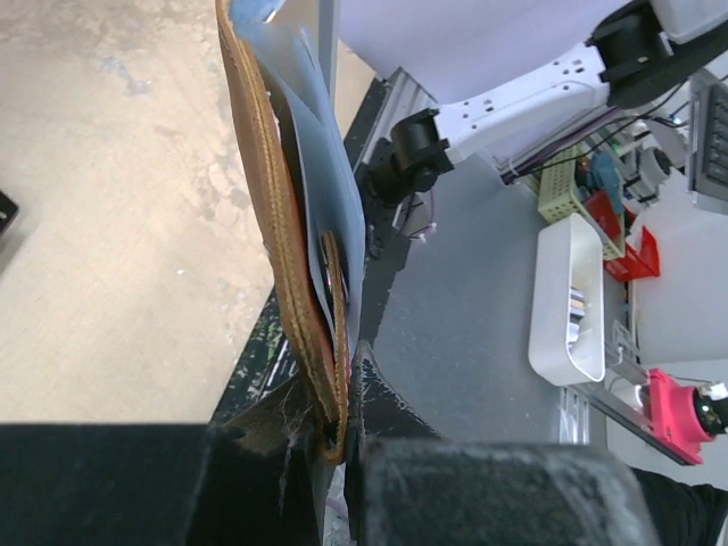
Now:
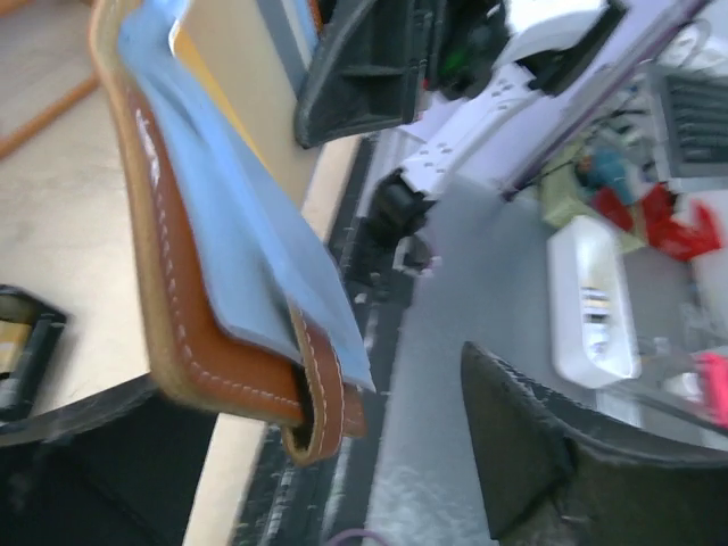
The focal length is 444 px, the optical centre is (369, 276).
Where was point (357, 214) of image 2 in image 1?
[363, 159]
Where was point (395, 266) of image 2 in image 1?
[394, 225]
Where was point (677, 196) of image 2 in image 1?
[635, 218]
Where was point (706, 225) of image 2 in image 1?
[649, 252]
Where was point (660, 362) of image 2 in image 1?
[615, 370]
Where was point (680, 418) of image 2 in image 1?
[624, 425]
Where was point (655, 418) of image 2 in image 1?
[604, 422]
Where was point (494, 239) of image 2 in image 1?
[490, 218]
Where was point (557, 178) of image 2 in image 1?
[558, 172]
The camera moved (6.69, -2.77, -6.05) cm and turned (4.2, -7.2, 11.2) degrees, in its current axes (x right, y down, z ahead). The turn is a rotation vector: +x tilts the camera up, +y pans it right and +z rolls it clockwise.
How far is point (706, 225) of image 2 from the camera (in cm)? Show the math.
In image 1: (649, 252)
Lens distortion: small
Corrected for the turn = (649, 252) rotated by (-4.2, 7.2, -11.2) degrees = (724, 219)
Disparity in x = 724 - 706 = 18 px
Pixels from centre = 724 - 369 = 355 px
Depth = (focal length * move right - pixels from centre * move ahead) / disparity = (444 * 6.69 - 355 * (-6.05)) / 18 = (2970.36 - (-2147.75)) / 18 = 5118.11 / 18 = 284.3 cm
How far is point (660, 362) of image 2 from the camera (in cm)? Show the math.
In image 1: (615, 370)
Lens distortion: small
Corrected for the turn = (615, 370) rotated by (-4.2, 7.2, -11.2) degrees = (717, 353)
Disparity in x = 717 - 660 = 57 px
Pixels from centre = 717 - 369 = 348 px
Depth = (focal length * move right - pixels from centre * move ahead) / disparity = (444 * 6.69 - 348 * (-6.05)) / 57 = (2970.36 - (-2105.4)) / 57 = 5075.76 / 57 = 89.0 cm
